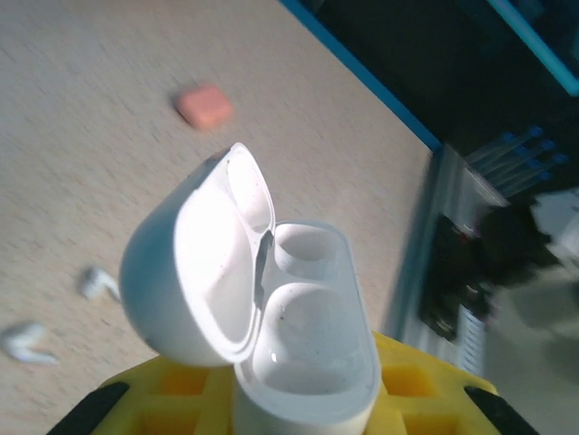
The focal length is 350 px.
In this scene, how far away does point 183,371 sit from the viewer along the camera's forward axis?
0.069m

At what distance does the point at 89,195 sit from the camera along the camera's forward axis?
294 millimetres

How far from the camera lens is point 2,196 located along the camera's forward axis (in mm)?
260

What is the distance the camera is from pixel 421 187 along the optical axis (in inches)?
22.92

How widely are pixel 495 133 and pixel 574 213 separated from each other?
341 millimetres

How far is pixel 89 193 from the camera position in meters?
0.295

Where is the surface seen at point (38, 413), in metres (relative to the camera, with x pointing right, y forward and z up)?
(-0.158, 0.221, -0.124)

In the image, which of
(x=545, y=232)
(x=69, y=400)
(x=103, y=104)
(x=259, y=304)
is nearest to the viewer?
(x=259, y=304)

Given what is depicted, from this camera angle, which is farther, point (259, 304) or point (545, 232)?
point (545, 232)

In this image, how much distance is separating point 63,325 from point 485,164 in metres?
0.738

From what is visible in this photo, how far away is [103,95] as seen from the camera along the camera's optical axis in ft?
1.122

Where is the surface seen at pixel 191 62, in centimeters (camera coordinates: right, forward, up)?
(-11.8, 42.6, 18.8)

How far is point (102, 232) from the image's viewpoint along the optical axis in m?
0.288

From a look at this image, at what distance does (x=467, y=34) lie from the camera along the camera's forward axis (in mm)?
576

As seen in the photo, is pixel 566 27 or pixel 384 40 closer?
pixel 566 27

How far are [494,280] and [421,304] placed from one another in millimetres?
92

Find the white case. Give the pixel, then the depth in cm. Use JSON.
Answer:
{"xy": [308, 354], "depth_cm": 5.8}

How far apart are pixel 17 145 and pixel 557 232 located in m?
0.517

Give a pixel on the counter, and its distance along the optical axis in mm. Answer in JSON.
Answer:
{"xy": [109, 54], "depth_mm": 366}
